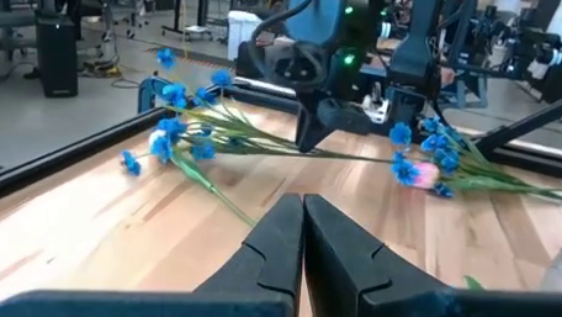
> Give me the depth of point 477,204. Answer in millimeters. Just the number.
536
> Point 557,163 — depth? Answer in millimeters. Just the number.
697
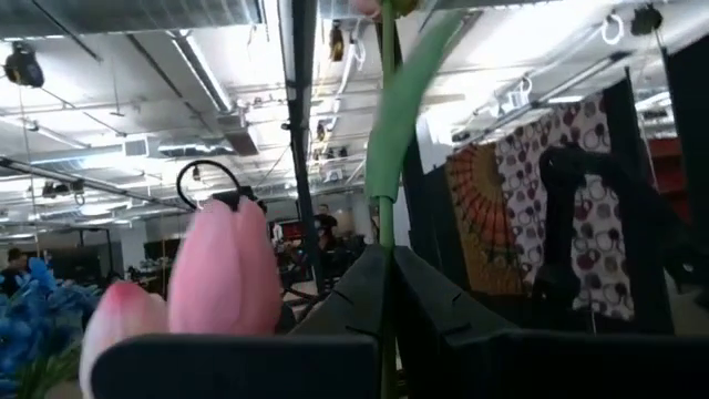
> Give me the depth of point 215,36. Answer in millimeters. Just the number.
2922
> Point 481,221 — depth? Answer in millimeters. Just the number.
3810
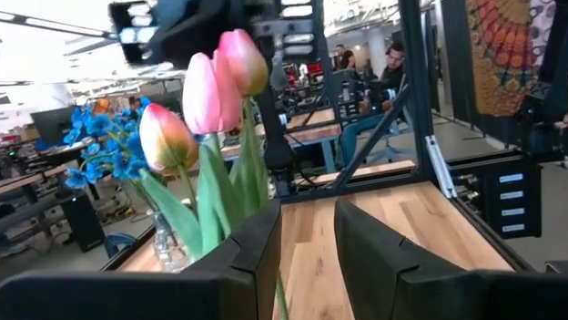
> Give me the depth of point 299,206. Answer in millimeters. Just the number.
758
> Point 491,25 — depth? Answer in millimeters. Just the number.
3088
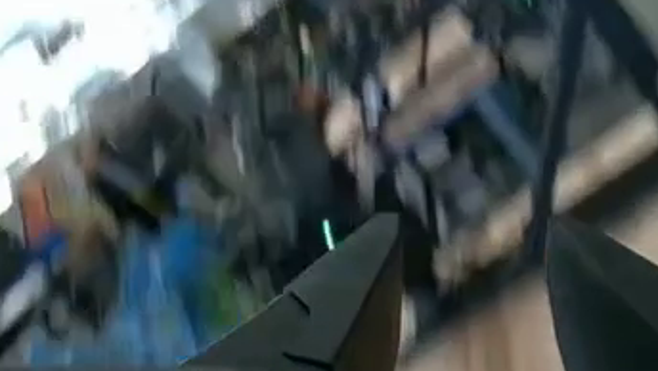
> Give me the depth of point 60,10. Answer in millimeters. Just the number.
3396
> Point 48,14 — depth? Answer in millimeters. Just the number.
3404
